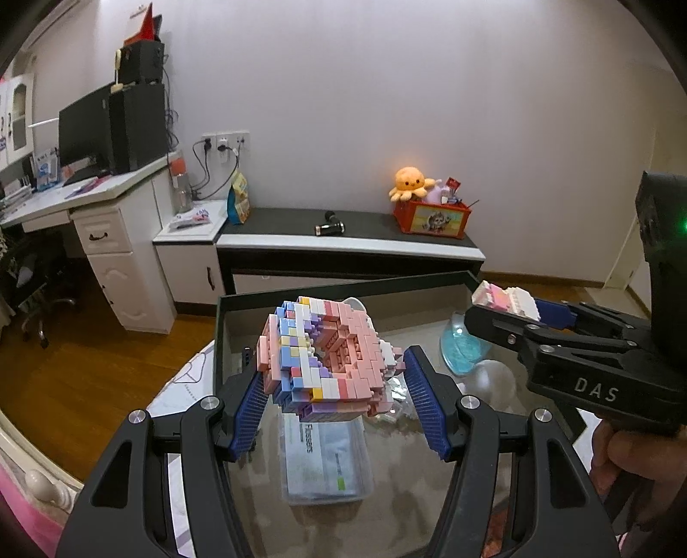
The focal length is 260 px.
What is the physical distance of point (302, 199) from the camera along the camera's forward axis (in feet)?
4.097

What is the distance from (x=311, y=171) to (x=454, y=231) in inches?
28.97

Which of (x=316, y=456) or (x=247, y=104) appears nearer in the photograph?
(x=316, y=456)

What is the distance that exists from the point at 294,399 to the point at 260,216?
3.873 ft

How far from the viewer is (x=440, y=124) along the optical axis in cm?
103.8

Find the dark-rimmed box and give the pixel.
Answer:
(344, 288)

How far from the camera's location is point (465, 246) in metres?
1.126

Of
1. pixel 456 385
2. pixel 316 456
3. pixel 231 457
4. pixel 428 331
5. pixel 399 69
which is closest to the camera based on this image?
pixel 231 457

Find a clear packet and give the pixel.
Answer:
[326, 464]

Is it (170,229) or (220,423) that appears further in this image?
(170,229)

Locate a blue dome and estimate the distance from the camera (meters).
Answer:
[461, 347], 0.234 meters

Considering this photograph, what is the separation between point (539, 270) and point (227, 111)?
90.51 inches

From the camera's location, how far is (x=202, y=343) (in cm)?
105.6

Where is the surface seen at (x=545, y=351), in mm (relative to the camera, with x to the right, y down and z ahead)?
(82, 27, 78)

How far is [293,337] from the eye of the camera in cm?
9.2

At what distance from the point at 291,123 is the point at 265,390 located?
3.952 ft

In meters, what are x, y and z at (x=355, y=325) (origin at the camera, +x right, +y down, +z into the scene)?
(0.008, 0.018, 0.109)

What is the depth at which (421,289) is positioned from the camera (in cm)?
28.2

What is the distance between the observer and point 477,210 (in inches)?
52.27

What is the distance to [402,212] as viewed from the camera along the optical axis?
117.7 centimetres
